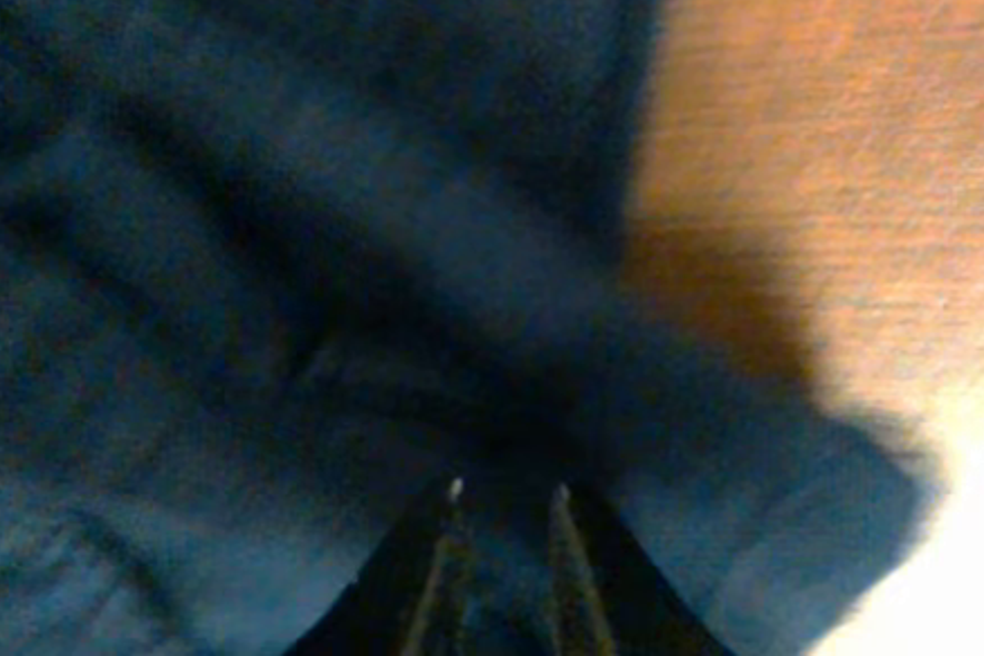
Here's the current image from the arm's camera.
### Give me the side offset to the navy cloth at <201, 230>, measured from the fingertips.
For the navy cloth at <201, 230>: 5.3 cm to the left.

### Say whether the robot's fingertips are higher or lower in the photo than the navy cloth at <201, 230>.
In the photo, the robot's fingertips appear lower than the navy cloth at <201, 230>.

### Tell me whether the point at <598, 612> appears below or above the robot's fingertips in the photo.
In the photo, the point at <598, 612> is below the robot's fingertips.

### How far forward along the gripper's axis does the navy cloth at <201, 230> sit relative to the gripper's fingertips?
The navy cloth at <201, 230> is 4.4 cm ahead.

